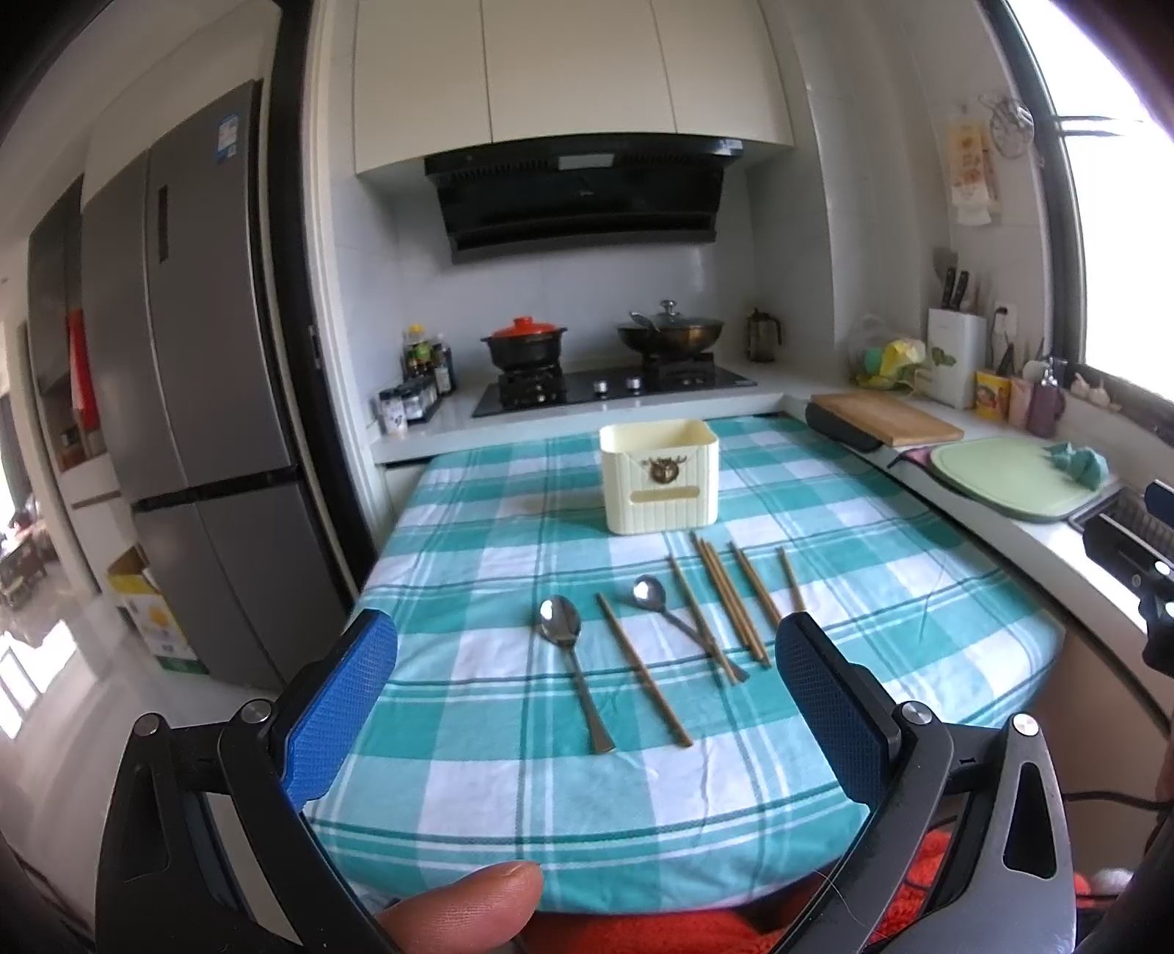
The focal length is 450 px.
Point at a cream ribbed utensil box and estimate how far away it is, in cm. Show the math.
Location: (662, 465)
Edges: (603, 481), (717, 471)
Size in the image = sqrt((717 - 603)^2 + (481 - 471)^2) = 114 px
Real size ≈ 15.6 cm
Depth = focal length * real size / size in the image = 450 * 15.6 / 114 = 61.6 cm
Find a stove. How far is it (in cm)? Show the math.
Location: (548, 385)
Edges: (483, 394), (721, 368)
Size in the image = sqrt((721 - 483)^2 + (394 - 368)^2) = 239 px
Real size ≈ 70.7 cm
Depth = focal length * real size / size in the image = 450 * 70.7 / 239 = 133.1 cm
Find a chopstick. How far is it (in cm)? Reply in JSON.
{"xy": [617, 630], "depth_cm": 46.2}
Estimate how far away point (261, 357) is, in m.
0.87
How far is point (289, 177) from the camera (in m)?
0.72
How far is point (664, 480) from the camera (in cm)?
60.1
